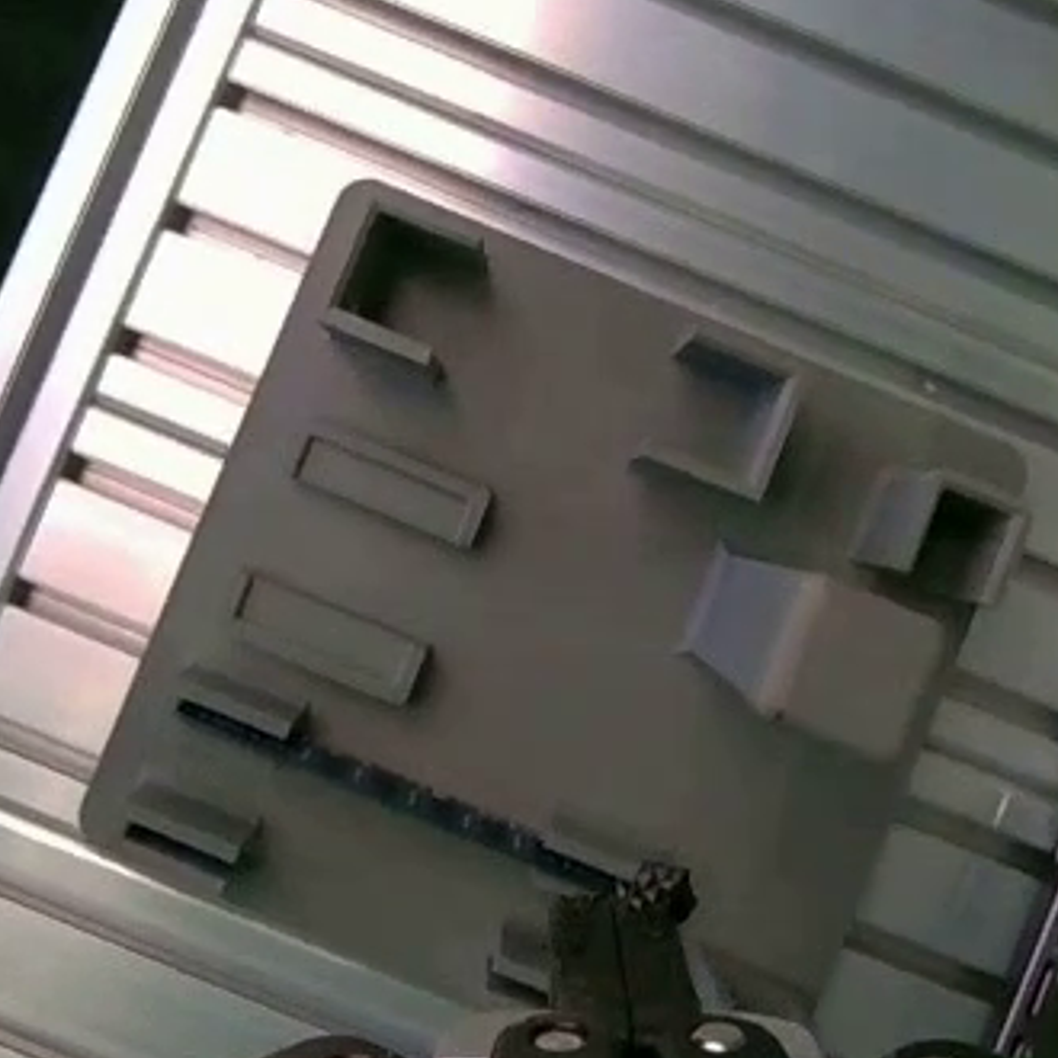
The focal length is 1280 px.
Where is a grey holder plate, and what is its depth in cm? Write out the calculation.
Location: (540, 610)
Edges: (210, 506), (889, 786)
Size in the image = √((889 − 210)² + (786 − 506)²) = 734 px
Actual size ≈ 21.3 cm
Distance = focal length × actual size ÷ size in the image = 1280 × 21.3 ÷ 734 = 37.1 cm
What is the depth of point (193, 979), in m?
0.37
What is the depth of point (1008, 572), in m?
0.33
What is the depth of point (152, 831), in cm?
34.8
